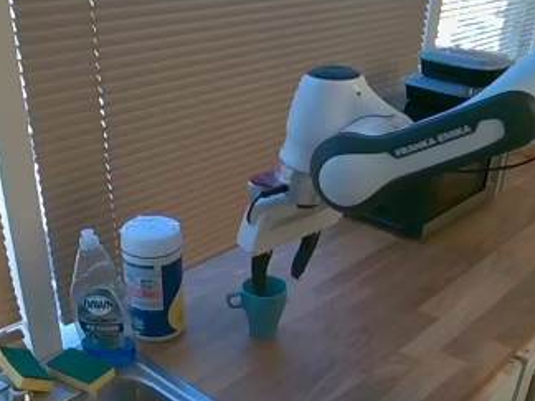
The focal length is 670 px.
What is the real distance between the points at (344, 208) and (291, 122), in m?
0.160
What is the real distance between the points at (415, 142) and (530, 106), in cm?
11.7
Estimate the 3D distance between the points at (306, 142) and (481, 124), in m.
0.240
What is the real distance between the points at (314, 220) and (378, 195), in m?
0.228
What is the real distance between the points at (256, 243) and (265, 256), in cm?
5.2
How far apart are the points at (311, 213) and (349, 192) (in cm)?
20.5
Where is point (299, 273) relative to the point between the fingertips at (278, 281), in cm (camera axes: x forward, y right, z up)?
1.3, 3.6, 1.4
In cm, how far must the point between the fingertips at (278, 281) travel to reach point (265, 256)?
9.7
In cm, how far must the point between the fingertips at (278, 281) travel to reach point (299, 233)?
10.6
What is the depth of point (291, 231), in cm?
98.0
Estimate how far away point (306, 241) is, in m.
1.051
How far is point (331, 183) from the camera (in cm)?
78.8
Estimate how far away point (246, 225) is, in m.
0.935
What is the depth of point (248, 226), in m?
0.933
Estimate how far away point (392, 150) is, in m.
0.746
